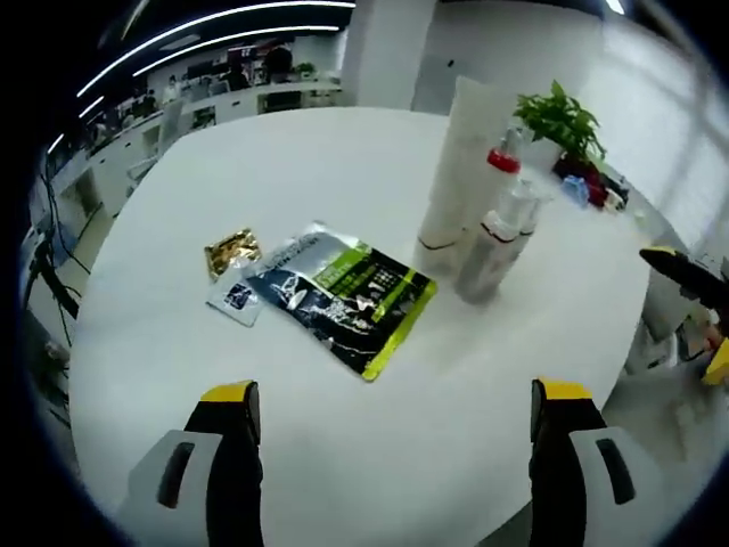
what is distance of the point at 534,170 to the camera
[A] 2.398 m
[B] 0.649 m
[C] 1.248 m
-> B
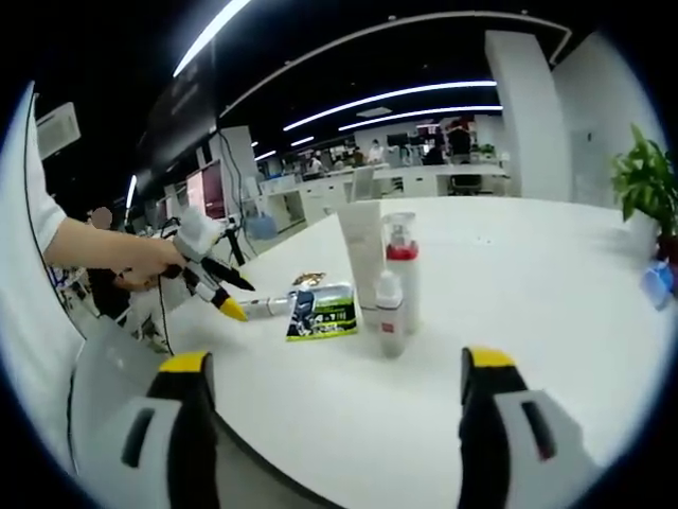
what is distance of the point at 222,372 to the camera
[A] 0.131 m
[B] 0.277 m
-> B
